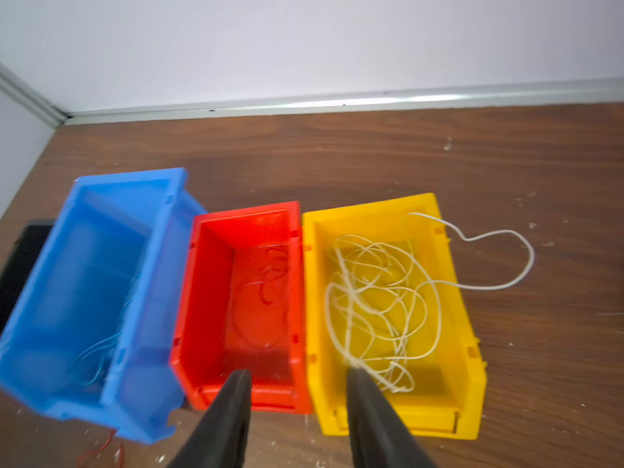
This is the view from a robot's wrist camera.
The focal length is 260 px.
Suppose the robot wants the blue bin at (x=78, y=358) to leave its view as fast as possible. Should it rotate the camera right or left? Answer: Right.
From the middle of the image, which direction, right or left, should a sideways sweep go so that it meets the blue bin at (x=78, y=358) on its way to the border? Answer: Left.
